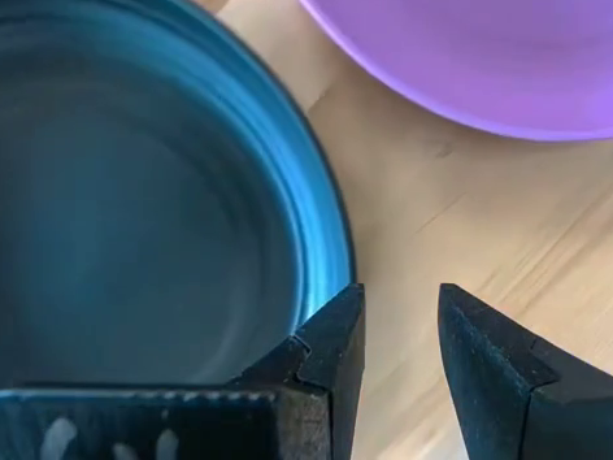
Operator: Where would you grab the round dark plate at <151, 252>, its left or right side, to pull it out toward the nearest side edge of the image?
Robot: Left.
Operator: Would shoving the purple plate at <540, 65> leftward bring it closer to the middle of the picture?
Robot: Yes.
